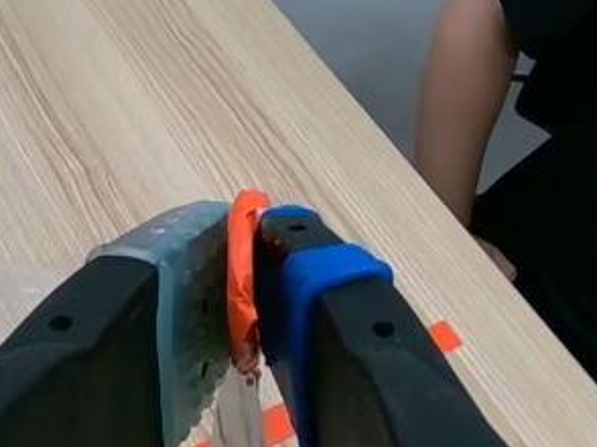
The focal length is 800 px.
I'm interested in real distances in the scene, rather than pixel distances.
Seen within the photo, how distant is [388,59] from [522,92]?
8.53 inches

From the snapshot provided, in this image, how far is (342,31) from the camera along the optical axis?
95.1 cm

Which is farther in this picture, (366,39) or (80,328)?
(366,39)

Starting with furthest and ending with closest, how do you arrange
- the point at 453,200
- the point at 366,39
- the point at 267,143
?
the point at 366,39 → the point at 453,200 → the point at 267,143

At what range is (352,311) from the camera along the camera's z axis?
3.66 inches

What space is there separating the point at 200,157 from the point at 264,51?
5.07 inches

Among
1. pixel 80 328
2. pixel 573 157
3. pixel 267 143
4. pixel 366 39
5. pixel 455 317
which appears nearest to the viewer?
pixel 80 328

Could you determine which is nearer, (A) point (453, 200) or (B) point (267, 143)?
(B) point (267, 143)

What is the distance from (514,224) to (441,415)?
27.98 inches

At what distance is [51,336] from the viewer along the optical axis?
8.6 centimetres

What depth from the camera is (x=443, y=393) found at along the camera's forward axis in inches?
3.02

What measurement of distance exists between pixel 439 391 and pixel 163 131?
1.642 feet

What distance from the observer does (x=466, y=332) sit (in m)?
0.51

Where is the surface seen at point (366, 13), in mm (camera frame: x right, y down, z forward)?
(80, -246, 929)

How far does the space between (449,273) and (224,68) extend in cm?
23.3

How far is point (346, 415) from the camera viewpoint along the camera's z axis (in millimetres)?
89

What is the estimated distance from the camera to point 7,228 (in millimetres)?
485

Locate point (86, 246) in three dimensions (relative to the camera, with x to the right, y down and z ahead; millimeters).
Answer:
(-129, 14, 489)

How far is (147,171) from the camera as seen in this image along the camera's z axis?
535 millimetres

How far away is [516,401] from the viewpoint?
487 mm

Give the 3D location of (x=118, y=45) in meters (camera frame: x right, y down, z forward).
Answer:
(-0.135, -0.134, 0.601)

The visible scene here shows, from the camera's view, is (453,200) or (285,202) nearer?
(285,202)

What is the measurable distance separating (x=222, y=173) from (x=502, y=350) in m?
0.22
